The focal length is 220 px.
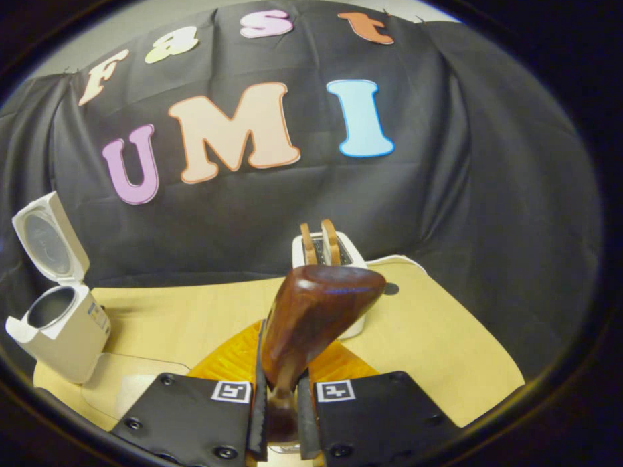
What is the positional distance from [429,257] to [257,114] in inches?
31.09

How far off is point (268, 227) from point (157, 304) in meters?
0.45

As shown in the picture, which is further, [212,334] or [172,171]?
[172,171]

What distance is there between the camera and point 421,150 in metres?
0.61

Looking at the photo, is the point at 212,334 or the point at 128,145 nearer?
the point at 212,334

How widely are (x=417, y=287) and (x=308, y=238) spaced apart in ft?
1.13

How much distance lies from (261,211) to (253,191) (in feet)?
0.25

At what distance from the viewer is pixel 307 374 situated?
0.259 ft

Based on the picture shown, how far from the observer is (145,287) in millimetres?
669

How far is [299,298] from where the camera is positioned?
0.200ft

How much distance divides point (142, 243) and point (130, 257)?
98 millimetres

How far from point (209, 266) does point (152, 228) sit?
26.5 centimetres

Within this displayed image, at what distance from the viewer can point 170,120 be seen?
48.2cm

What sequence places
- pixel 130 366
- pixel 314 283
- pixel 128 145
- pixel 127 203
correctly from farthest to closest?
pixel 127 203 → pixel 128 145 → pixel 130 366 → pixel 314 283

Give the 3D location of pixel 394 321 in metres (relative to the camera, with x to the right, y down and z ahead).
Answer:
(0.186, 0.212, 0.410)

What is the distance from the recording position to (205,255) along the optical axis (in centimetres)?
68.4

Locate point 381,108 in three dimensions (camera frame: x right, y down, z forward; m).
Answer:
(0.247, -0.459, 0.572)

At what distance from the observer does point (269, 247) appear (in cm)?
71.0

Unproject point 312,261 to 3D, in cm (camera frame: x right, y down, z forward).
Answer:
(0.2, 5.8, 38.4)

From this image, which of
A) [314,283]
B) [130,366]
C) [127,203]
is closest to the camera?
[314,283]

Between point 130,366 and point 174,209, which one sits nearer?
point 130,366

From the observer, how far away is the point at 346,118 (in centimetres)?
57.7

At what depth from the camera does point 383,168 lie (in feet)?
2.07
